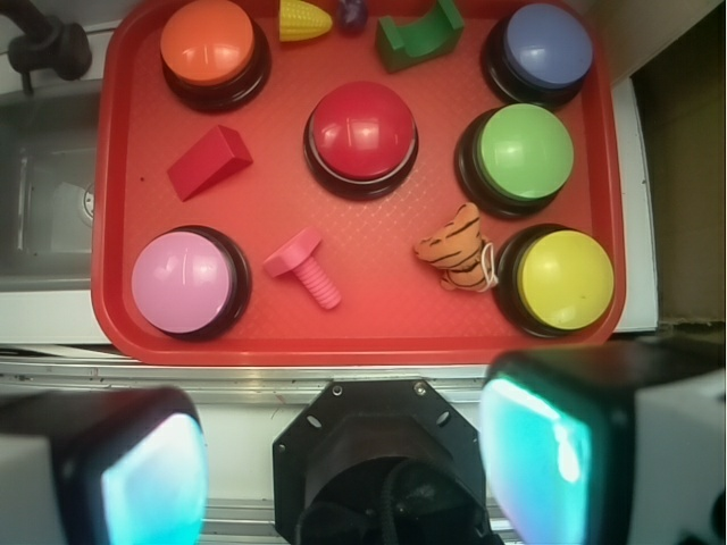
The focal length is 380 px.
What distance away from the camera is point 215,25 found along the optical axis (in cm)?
25.8

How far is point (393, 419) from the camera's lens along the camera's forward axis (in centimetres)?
25.4

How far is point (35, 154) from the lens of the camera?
29.8 cm

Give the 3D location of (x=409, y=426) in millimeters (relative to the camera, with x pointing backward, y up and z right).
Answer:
(-248, -99, 43)

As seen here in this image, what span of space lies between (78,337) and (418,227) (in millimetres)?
282

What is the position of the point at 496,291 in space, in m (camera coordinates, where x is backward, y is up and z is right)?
(-0.284, -0.010, 0.116)

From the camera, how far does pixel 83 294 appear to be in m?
0.289

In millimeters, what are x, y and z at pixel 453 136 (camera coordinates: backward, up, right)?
(-292, 111, 85)

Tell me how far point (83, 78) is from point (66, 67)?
0.052ft

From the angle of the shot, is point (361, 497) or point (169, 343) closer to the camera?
point (361, 497)

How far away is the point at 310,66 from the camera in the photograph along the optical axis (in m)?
0.292

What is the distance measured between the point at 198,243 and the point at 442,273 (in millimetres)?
180

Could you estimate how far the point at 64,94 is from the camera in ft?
0.978

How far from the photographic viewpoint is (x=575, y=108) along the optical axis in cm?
29.2

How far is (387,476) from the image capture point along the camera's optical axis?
0.195 metres

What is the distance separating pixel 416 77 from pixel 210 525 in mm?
386

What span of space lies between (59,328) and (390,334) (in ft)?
0.866

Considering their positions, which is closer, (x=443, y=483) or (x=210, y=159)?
(x=443, y=483)

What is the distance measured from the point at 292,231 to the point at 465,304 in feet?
0.473

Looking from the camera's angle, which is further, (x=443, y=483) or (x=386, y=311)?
(x=386, y=311)

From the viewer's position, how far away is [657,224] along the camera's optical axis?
0.294 meters
